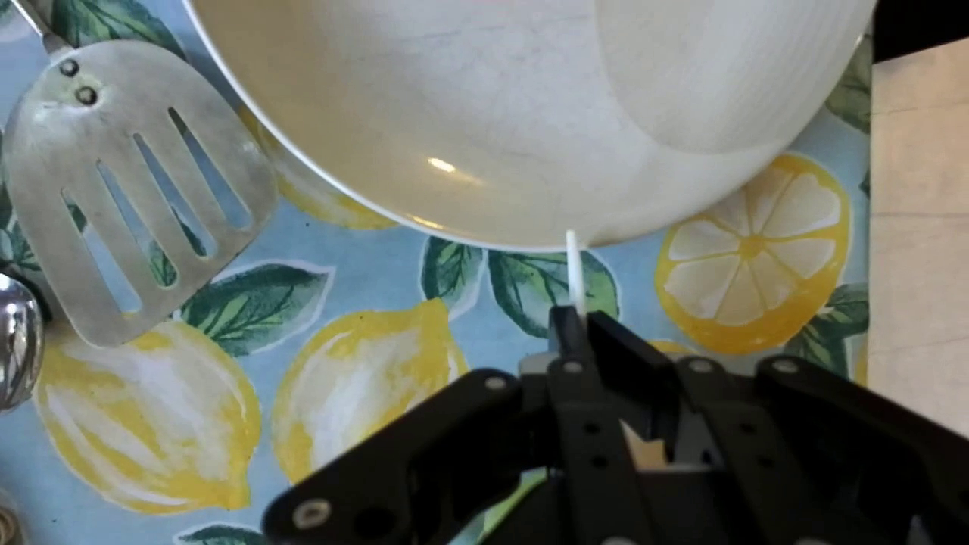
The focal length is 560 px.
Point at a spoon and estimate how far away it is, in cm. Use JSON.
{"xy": [21, 319], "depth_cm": 17.6}
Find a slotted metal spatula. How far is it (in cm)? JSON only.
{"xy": [109, 101], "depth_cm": 17.5}
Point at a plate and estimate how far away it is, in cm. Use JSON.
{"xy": [512, 119], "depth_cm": 19.0}
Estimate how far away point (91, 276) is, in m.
0.16
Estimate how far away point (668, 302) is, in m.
0.22
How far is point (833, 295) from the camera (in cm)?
22.4
